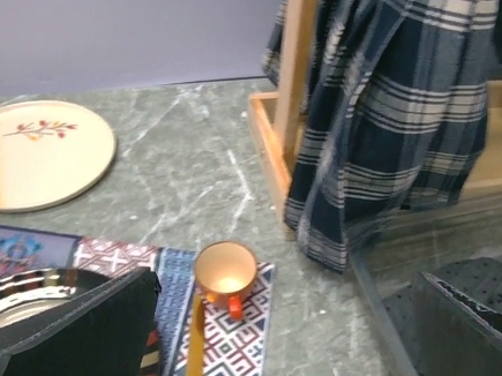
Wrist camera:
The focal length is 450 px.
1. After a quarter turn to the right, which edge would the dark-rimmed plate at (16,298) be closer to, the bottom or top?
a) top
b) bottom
a
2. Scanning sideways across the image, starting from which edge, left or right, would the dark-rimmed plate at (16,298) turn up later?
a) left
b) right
b
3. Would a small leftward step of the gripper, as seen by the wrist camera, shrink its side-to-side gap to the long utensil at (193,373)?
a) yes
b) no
a
